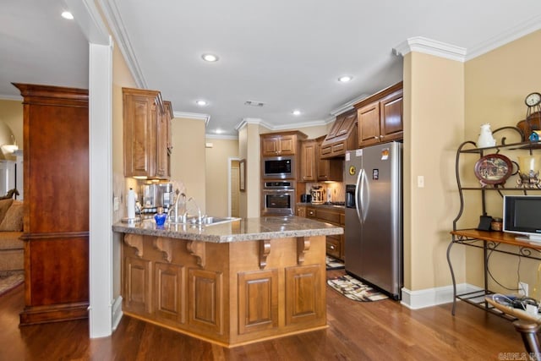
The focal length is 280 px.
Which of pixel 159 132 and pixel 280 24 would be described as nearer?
pixel 280 24

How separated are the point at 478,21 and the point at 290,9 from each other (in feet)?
5.64

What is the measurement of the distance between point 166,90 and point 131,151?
5.74 ft

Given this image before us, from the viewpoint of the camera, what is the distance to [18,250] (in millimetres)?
3844

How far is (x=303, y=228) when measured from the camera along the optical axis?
87.0 inches

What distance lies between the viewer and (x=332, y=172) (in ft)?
17.9

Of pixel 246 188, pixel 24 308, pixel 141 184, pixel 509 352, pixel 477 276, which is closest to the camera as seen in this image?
pixel 509 352

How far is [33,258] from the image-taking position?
2.52 meters

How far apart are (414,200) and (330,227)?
1176 mm

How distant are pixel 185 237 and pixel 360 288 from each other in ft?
7.68

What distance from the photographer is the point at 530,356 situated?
93cm

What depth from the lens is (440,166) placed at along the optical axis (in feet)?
9.78

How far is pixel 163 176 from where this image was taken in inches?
133

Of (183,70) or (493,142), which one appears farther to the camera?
(183,70)

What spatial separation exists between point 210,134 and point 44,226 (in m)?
5.34

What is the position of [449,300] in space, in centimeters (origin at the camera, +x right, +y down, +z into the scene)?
(193, 130, 297)

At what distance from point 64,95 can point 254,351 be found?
2.79 meters

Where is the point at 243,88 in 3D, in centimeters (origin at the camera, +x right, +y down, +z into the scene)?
(-41, -139, 414)

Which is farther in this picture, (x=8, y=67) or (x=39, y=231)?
(x=8, y=67)

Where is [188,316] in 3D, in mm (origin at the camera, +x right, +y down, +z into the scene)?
(-693, 1144, 2312)

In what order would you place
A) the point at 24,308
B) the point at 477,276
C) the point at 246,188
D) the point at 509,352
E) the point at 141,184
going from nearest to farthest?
1. the point at 509,352
2. the point at 24,308
3. the point at 477,276
4. the point at 141,184
5. the point at 246,188

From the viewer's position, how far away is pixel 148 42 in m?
2.81

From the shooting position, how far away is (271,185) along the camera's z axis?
233 inches
